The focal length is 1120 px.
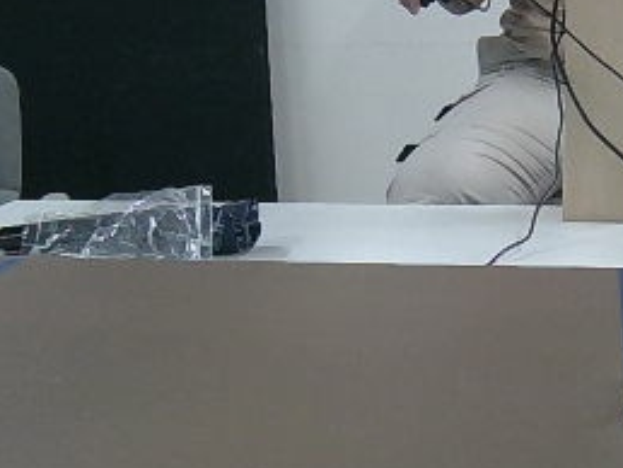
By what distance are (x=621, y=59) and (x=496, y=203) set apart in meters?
0.29

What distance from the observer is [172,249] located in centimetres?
106.1

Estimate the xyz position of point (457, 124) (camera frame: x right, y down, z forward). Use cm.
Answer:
(20.1, -15.1, 156.2)

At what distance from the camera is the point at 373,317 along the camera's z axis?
0.61 metres

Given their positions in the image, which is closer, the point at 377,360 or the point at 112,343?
the point at 377,360

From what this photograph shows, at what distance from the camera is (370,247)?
47.80 inches

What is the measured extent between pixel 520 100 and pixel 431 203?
0.25 m

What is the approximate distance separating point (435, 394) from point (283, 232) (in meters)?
0.81

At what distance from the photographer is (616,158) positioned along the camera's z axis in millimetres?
1257

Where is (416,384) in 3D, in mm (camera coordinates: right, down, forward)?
(47, 68, 504)

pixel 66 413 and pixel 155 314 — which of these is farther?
pixel 155 314

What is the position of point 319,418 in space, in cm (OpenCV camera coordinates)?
(0.3, 7.8, 47.2)

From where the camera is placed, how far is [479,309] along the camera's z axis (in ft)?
2.01

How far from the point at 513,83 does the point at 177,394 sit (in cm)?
121.4

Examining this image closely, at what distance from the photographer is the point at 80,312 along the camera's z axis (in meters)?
0.65

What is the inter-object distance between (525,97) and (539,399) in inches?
46.04

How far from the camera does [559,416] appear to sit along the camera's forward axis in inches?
18.09

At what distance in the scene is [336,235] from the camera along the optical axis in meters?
1.27

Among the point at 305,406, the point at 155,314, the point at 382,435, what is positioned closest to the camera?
the point at 382,435

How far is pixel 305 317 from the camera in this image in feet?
2.03

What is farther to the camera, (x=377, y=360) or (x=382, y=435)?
(x=377, y=360)

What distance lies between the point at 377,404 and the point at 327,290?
0.19 meters

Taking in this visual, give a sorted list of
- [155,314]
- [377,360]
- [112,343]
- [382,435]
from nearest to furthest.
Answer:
[382,435] < [377,360] < [112,343] < [155,314]
